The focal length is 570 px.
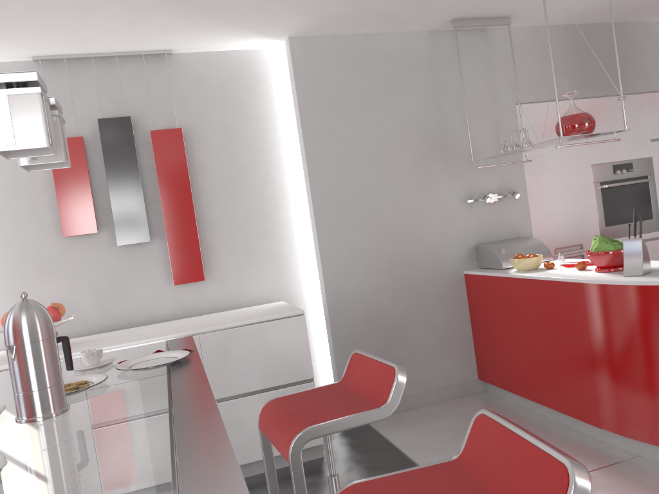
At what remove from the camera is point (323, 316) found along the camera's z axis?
4009 mm

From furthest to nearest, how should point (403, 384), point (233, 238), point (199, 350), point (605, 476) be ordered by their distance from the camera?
point (233, 238) → point (199, 350) → point (605, 476) → point (403, 384)

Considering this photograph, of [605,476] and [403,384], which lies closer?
[403,384]

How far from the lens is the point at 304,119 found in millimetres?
3760

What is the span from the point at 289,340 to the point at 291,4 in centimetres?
190

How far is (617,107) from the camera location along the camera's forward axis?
4.48m

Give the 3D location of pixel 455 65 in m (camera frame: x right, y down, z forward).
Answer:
(0.90, -1.30, 4.08)

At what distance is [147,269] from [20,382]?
2473 mm

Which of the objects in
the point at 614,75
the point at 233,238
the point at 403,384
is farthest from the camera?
the point at 614,75

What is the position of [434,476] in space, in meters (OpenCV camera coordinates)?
(0.24, 0.52, 1.29)

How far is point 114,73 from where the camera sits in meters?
3.63

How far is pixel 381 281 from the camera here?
154 inches

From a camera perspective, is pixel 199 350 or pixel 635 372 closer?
pixel 635 372

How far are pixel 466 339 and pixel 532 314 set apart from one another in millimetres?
786

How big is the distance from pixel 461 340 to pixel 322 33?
2.32 m

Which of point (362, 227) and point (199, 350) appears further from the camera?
point (362, 227)

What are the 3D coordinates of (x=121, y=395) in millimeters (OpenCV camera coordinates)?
(-507, 361, 1390)

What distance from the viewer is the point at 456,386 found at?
13.3ft

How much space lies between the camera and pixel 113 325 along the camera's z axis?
3618mm

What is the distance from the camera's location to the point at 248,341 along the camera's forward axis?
125 inches

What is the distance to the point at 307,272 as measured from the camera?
3977mm

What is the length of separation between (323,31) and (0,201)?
227 cm

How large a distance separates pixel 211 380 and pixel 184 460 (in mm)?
2286
